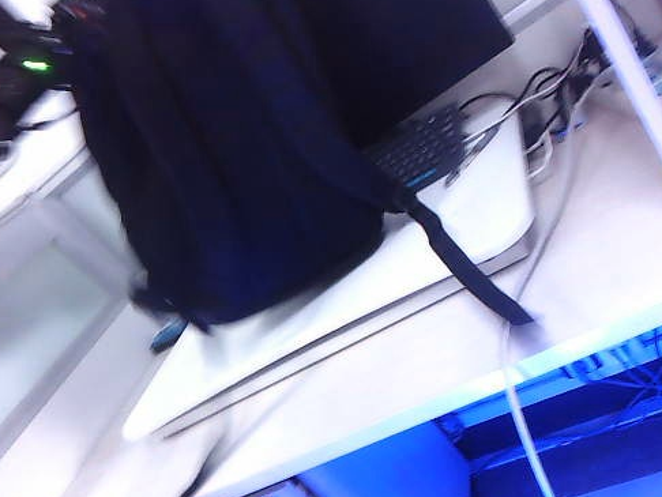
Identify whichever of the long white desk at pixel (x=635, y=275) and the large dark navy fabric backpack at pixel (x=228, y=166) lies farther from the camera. the large dark navy fabric backpack
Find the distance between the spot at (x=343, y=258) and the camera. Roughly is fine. Its depth is about 861 mm.
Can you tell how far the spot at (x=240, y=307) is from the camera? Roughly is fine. The depth is 835 mm.
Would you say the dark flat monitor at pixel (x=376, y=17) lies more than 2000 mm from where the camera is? No.
